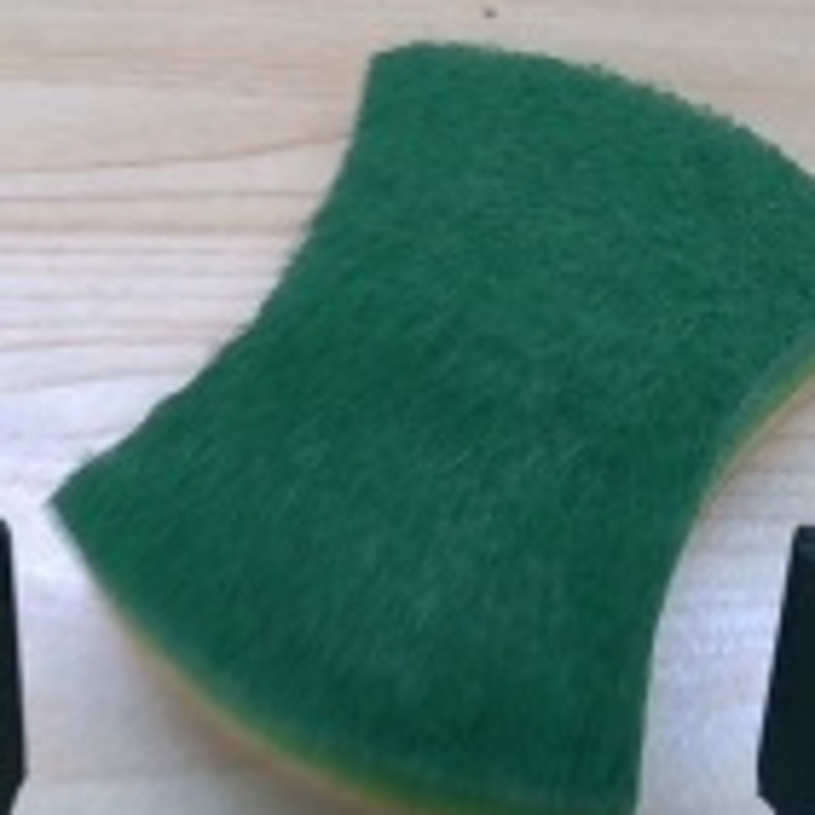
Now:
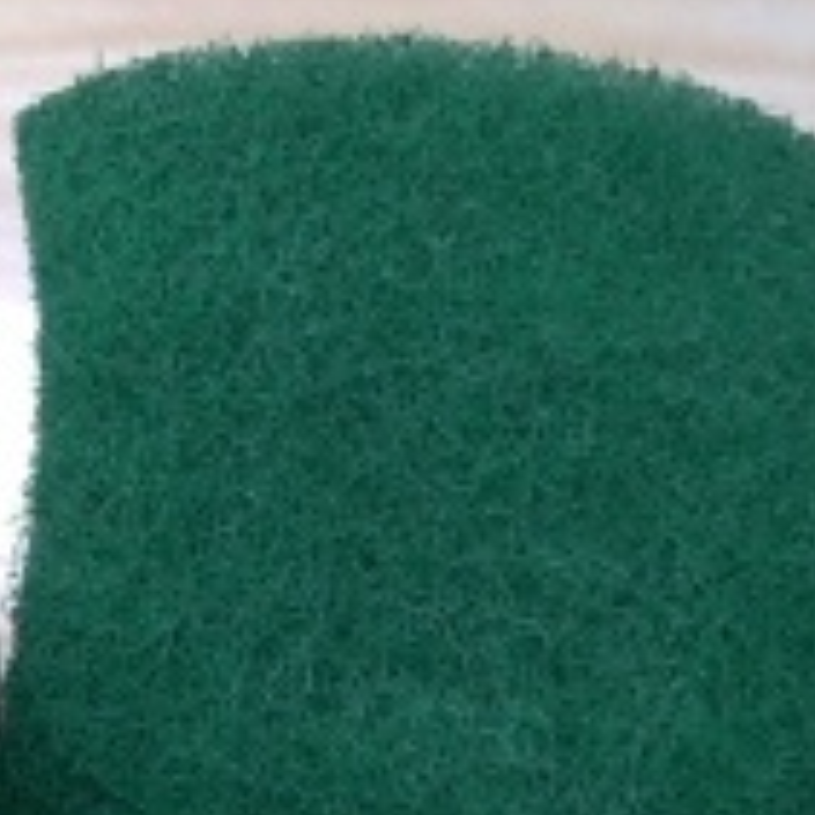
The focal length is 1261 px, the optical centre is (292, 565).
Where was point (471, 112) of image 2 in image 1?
moved
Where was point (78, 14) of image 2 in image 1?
out of view
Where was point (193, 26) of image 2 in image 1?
out of view
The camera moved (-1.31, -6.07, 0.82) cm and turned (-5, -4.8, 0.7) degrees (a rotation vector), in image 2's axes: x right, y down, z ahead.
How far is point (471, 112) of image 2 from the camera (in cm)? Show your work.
Match in image 1: it moved, so can't triangulate
Estimated depth: about 7.7 cm
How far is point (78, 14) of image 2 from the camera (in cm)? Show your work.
Match in image 1: out of view, so can't triangulate
Estimated depth: about 22.7 cm
